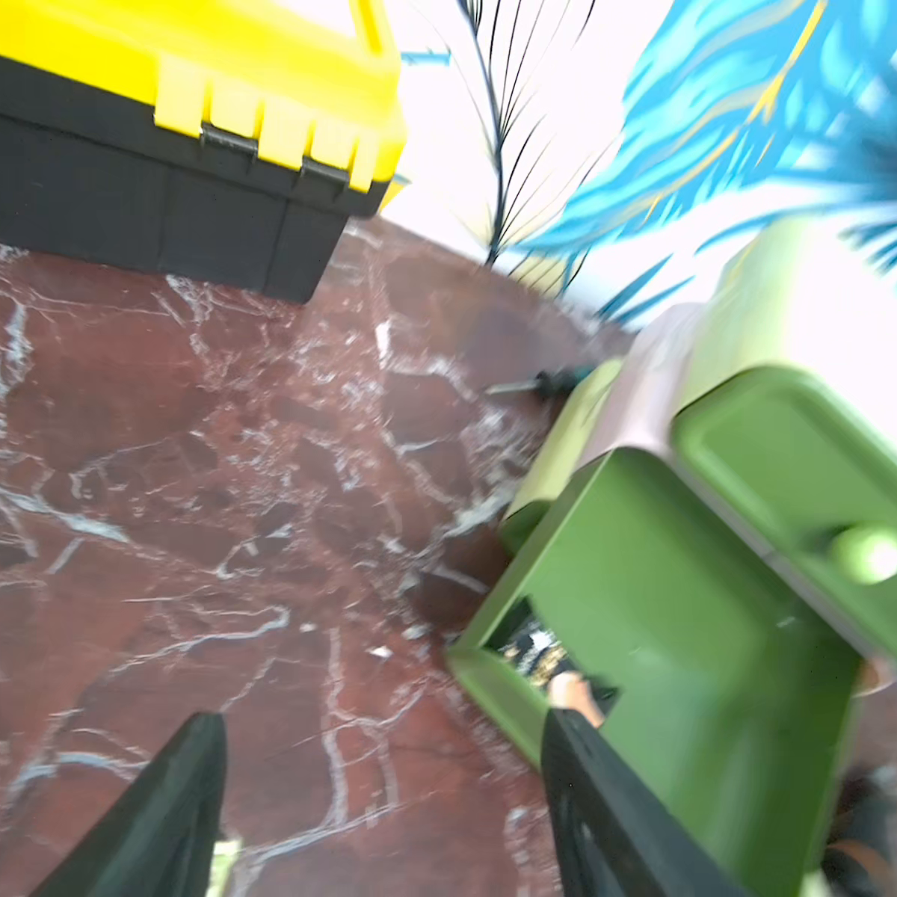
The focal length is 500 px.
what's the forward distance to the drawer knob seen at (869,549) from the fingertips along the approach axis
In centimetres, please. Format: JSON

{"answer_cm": 12.4}

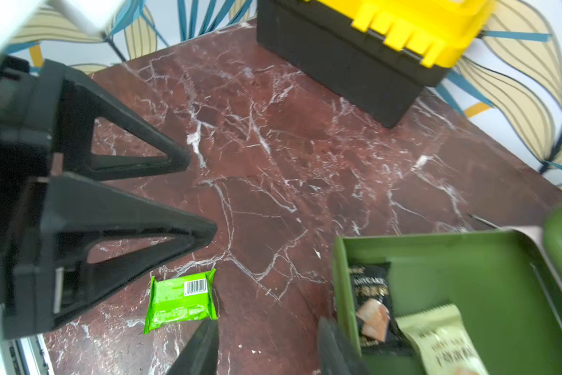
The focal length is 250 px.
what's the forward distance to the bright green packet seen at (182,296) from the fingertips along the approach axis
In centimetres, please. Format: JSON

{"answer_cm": 13.3}

